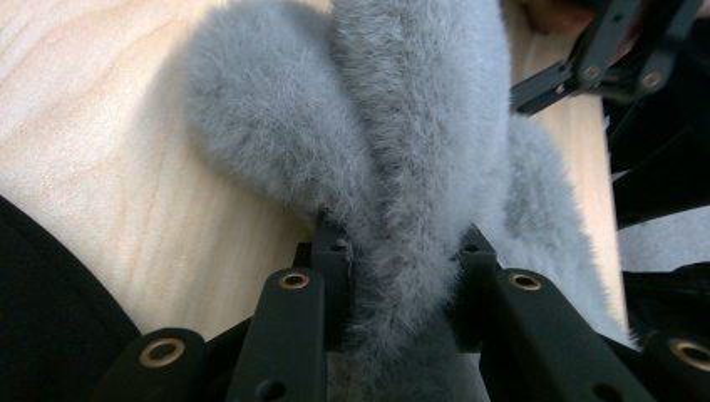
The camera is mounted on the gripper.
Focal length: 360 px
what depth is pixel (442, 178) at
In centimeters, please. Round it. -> approximately 8 cm
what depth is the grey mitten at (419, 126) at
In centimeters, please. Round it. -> approximately 8 cm
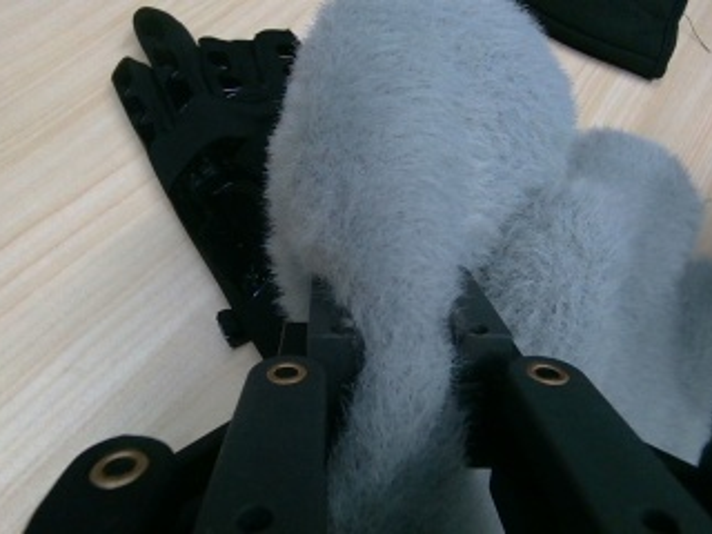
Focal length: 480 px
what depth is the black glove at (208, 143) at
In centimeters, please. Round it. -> approximately 21 cm
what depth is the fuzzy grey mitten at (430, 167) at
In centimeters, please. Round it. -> approximately 9 cm
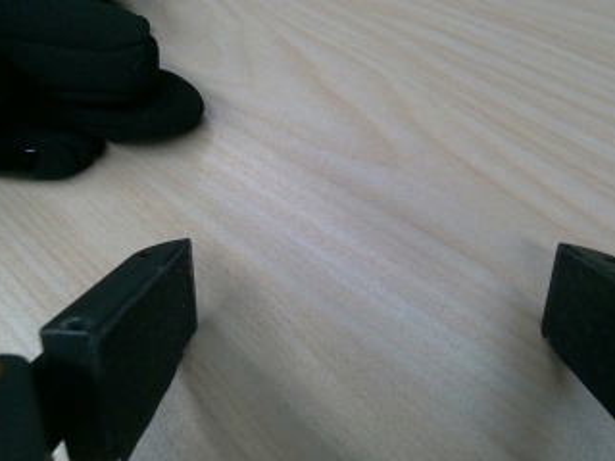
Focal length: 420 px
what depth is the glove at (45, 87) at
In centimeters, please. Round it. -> approximately 12 cm
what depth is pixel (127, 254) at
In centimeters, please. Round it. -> approximately 11 cm
